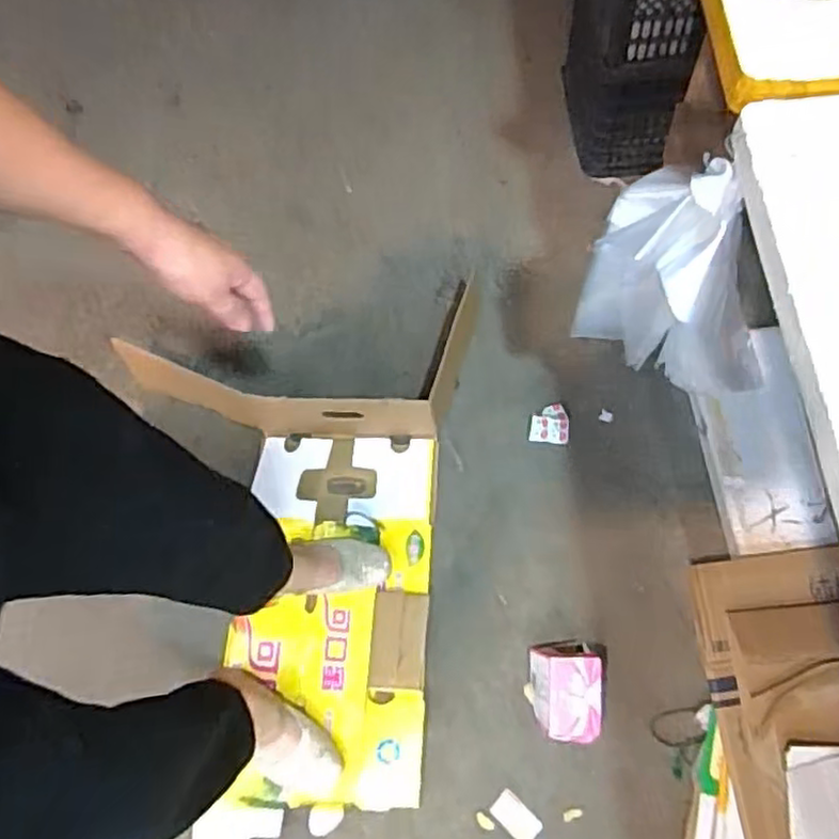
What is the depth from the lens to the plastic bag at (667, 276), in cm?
81.2
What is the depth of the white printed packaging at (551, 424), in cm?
133.4
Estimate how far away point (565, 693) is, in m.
1.069
